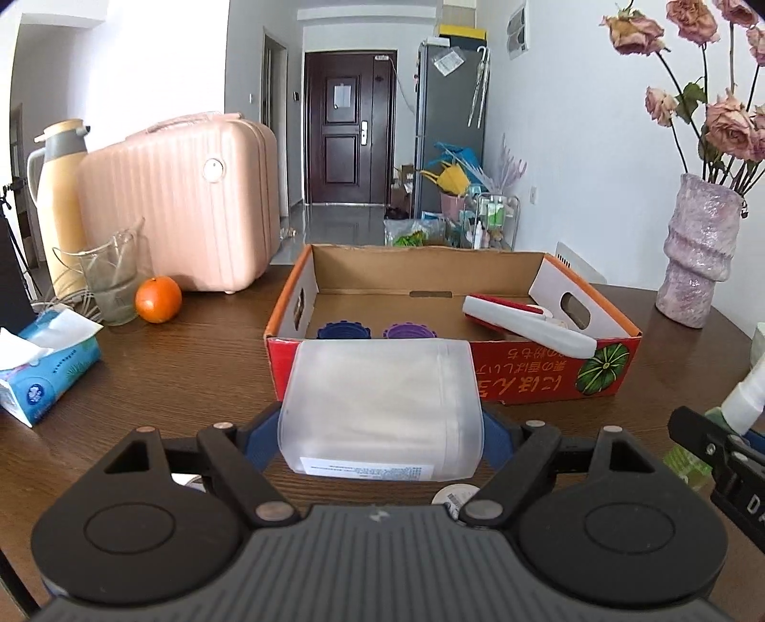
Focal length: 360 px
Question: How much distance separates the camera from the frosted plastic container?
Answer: It's 5.2 in away.

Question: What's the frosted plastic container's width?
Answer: I'd put it at 3.0 in.

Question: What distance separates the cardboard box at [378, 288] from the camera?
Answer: Its depth is about 18.6 in.

